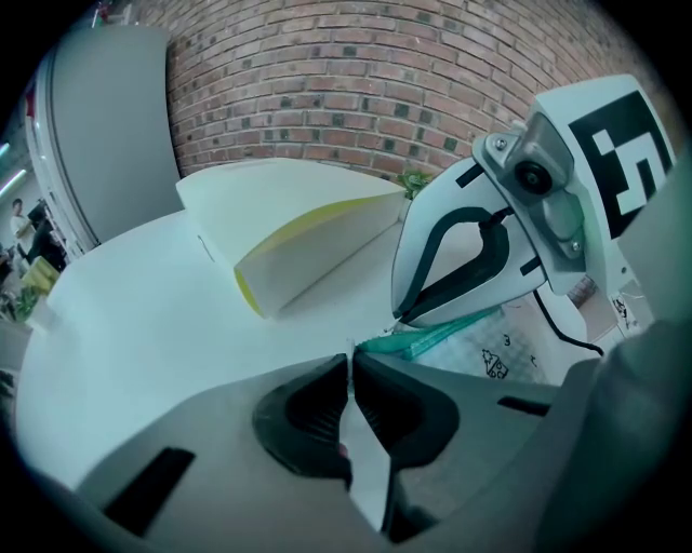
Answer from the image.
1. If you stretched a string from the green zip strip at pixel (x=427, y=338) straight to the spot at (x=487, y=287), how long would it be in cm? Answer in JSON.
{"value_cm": 6.2}
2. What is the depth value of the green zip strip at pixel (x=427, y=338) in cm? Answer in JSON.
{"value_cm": 12.2}
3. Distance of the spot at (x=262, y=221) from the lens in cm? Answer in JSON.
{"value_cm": 9.6}
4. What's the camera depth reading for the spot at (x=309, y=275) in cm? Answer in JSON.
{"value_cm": 14.0}
